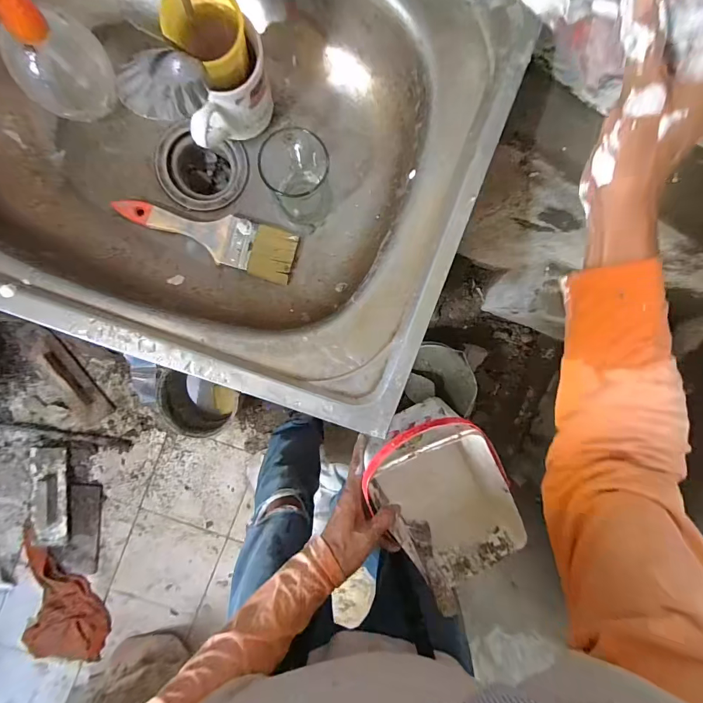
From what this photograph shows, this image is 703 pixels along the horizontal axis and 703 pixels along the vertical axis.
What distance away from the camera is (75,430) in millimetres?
1176

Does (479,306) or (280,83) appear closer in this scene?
(280,83)

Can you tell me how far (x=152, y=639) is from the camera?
1272 mm

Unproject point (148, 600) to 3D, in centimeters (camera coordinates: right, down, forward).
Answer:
(-68.2, 83.7, 126.6)

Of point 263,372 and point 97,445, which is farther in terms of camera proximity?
point 97,445

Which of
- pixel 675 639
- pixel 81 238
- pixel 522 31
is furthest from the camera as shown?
pixel 81 238

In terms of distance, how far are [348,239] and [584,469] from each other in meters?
0.346

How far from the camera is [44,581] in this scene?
1.221 metres

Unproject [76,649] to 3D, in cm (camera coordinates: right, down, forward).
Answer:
(-92.1, 100.0, 126.4)

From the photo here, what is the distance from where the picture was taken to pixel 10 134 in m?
0.417

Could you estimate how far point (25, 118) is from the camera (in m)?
0.425

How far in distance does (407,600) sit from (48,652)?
56.00 inches

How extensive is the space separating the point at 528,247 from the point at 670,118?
631 mm

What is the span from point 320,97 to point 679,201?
51.9 centimetres

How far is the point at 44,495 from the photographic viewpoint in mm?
1163

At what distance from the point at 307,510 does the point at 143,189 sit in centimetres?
62.9

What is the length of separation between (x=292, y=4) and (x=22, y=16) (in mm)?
250

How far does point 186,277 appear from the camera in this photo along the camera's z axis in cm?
45.6

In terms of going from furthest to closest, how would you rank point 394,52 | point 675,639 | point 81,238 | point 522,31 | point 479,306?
1. point 479,306
2. point 81,238
3. point 394,52
4. point 522,31
5. point 675,639

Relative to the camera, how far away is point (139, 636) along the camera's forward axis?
1264 millimetres

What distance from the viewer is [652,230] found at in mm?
300

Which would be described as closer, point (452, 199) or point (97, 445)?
point (452, 199)

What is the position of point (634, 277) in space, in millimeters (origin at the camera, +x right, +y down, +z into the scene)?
(235, -61, 312)
